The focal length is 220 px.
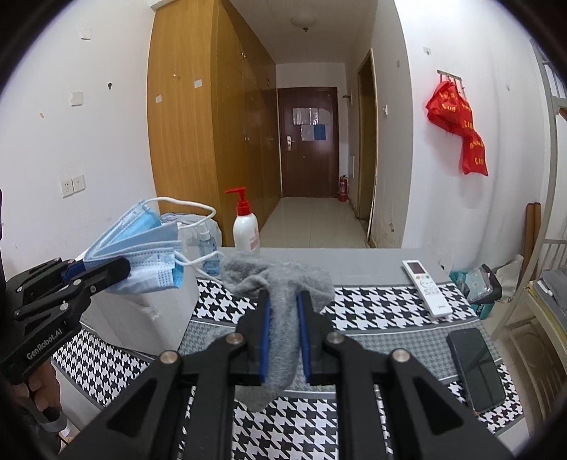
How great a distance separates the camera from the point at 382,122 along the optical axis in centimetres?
152.6

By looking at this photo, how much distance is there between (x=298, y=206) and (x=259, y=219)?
1.106m

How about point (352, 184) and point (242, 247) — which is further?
point (352, 184)

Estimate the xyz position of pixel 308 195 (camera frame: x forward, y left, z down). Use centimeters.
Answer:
(391.0, -45.1, -83.4)

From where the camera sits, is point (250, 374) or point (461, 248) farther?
point (461, 248)

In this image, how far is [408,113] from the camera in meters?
1.011

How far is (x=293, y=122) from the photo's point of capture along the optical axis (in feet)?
11.077

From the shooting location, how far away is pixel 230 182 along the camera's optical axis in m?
1.674

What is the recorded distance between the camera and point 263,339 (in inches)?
3.15

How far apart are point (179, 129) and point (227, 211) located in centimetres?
74.0

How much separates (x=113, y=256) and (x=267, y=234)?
2.382m

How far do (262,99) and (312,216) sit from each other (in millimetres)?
1760

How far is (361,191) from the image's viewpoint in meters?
2.658

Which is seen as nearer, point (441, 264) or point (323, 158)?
point (441, 264)

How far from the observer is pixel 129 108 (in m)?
1.036

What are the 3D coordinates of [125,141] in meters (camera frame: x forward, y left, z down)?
(1.095, 1.102, -0.692)

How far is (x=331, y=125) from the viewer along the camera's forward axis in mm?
3300

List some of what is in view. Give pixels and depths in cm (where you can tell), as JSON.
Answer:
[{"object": "red-pump bottle", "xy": [245, 230], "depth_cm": 40.2}, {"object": "grey sock", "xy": [280, 294], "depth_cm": 11.2}, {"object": "box", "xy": [149, 311], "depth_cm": 23.2}, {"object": "remote", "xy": [427, 287], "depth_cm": 36.4}, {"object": "houndstooth cloth", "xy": [372, 315], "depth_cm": 34.6}, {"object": "small spray bottle", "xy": [207, 248]}]
